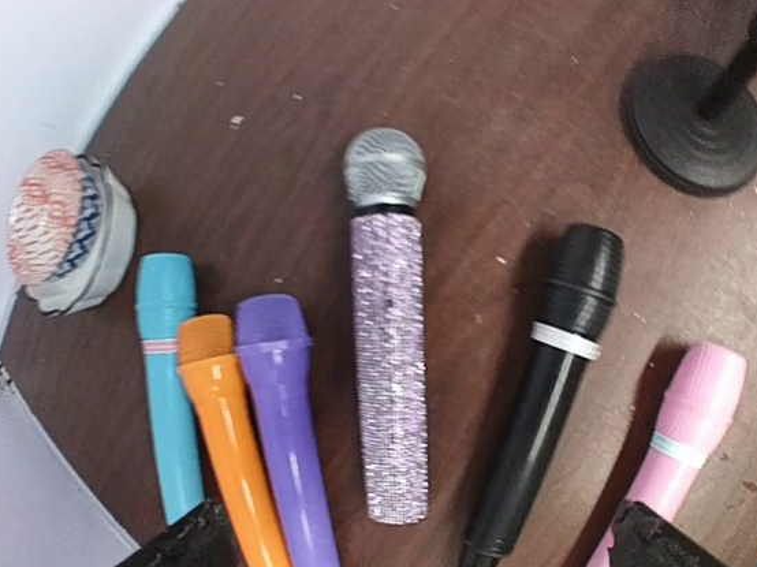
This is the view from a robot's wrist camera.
depth from camera for the separate stand at pixel (693, 118)
Answer in centimeters. Digits only. 25.8
Give me the direct distance from the microphone at pixel (386, 176) to the smooth pink mic at pixel (701, 398). Answer in centimeters. Digits only. 22.0
open gripper how much for the microphone at pixel (386, 176)? Answer in centimeters. Digits only. 3.9
